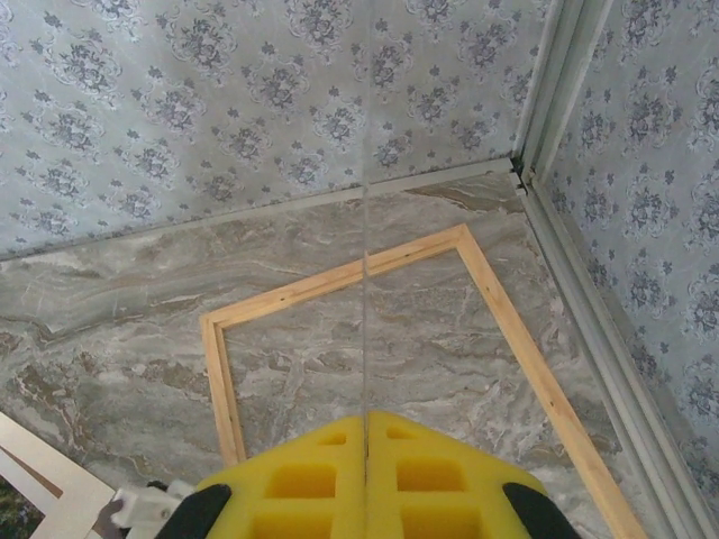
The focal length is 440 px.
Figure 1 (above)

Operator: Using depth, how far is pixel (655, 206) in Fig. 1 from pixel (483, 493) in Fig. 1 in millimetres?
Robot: 447 millimetres
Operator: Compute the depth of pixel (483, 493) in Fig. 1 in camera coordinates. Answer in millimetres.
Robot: 61 millimetres
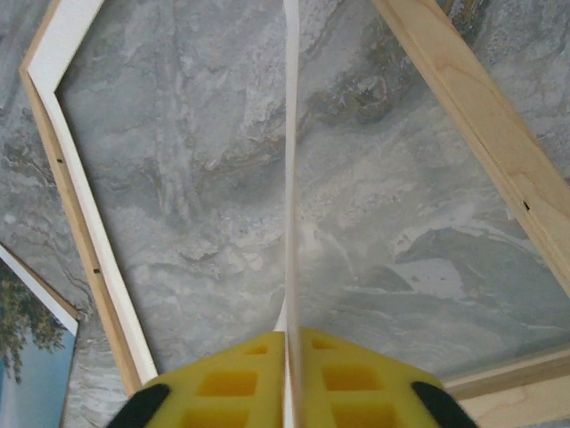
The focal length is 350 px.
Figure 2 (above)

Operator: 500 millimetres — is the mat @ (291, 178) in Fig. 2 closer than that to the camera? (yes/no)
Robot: Yes
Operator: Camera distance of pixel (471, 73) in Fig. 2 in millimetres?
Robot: 147 millimetres
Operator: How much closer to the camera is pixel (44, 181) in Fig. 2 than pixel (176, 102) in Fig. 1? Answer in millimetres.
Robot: 81 millimetres
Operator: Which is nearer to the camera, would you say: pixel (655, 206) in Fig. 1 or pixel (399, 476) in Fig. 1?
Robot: Pixel (399, 476) in Fig. 1
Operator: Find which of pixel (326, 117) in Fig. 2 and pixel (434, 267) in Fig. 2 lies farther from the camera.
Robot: Pixel (326, 117) in Fig. 2
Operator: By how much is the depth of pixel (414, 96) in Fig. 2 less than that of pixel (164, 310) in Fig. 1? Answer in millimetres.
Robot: 367 millimetres
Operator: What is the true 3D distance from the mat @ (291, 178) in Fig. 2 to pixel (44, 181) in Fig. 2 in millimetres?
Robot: 328 millimetres
